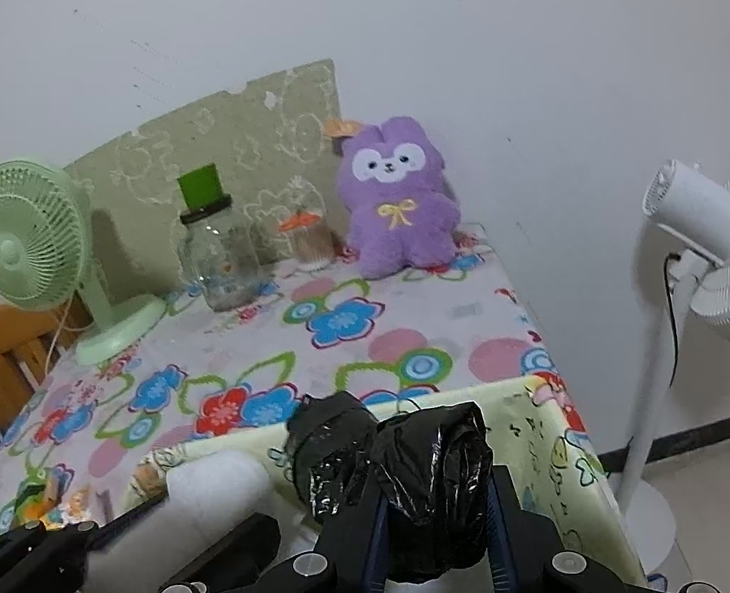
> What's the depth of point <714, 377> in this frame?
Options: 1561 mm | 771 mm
771 mm
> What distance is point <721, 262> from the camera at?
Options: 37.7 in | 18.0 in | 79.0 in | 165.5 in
18.0 in
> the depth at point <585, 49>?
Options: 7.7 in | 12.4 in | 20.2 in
20.2 in
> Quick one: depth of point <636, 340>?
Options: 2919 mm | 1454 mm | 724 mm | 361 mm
724 mm
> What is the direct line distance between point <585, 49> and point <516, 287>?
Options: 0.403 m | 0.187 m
0.403 m
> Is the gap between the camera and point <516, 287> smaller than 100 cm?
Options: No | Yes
Yes
